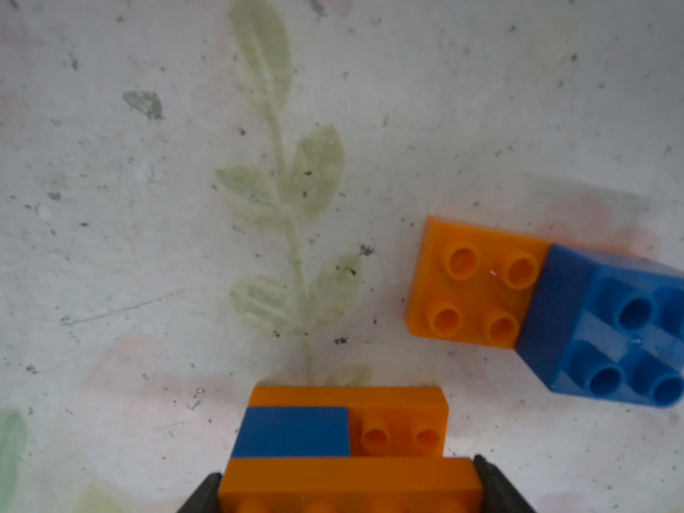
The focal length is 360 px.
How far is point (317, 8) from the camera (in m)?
0.085
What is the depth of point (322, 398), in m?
0.114
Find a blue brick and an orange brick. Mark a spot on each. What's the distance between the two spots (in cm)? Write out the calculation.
Blue brick: at (619, 317), depth ≈ 8.0 cm
Orange brick: at (479, 264), depth ≈ 9.6 cm
Difference in the image plane ≈ 2.8 cm
Depth difference = 9.6 - 8.0 = 1.6 cm
Distance = sqrt(difference in the image plane^2 + depth difference^2) = sqrt(2.8^2 + 1.6^2) = 3.2 cm
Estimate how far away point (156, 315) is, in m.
0.109
